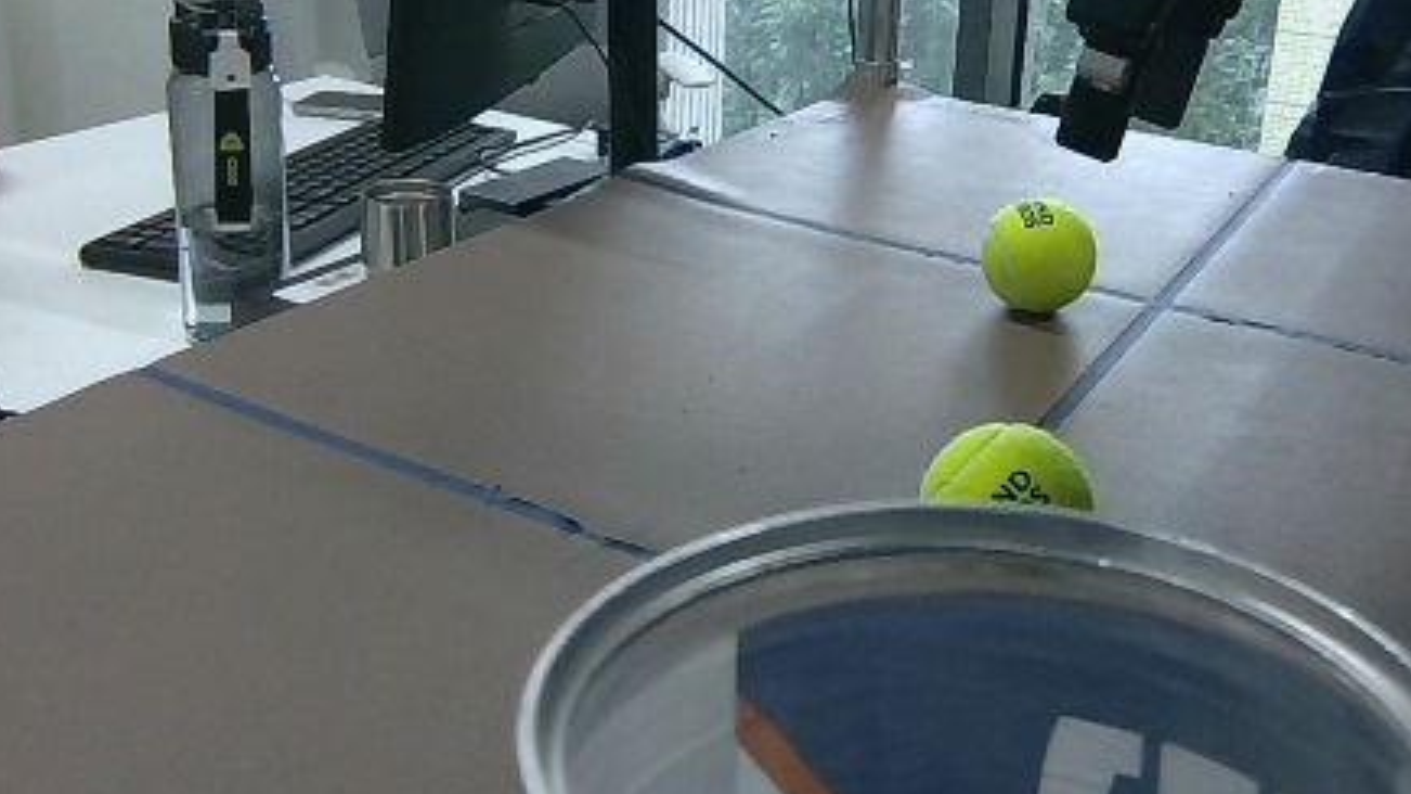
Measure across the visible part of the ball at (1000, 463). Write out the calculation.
True span ≈ 5.9 cm
Opposite edges: (933, 459), (1085, 469)
Span in pixels = √((1085 − 933)² + (469 − 459)²) = 152 px
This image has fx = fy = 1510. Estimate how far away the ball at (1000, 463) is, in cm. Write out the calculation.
Distance from the camera = focal length × true span ÷ span in pixels = 1510 × 5.9 ÷ 152 = 58.6 cm
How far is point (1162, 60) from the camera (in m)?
0.50
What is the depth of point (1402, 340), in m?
0.89
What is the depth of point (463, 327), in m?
0.81
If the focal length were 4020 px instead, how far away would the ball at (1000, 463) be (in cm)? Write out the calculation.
Distance from the camera = focal length × true span ÷ span in pixels = 4020 × 5.9 ÷ 152 = 156.0 cm
